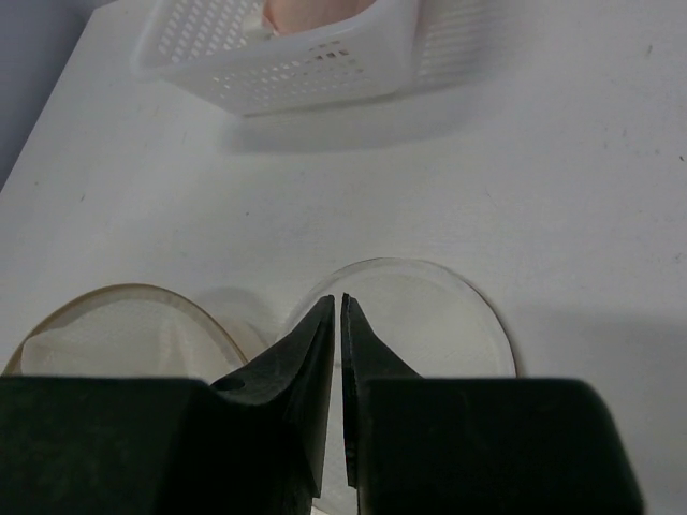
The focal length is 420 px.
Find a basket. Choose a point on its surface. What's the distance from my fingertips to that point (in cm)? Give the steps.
Where the fingertips would meet: pixel (337, 307), depth ~ 14.9 cm
Basket: pixel (191, 45), depth ~ 41.4 cm
Forward = object depth - fingertip depth = 41.4 - 14.9 = 26.5 cm
Right of the fingertips ~ -15.4 cm
Down from the fingertips ~ -22.6 cm
Total distance = sqrt(forward**2 + right**2 + down**2) = sqrt(26.5**2 + (-15.4)**2 + (-22.6)**2) = 38.1 cm
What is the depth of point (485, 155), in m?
0.309
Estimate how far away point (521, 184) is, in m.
0.289
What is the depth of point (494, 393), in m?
0.034
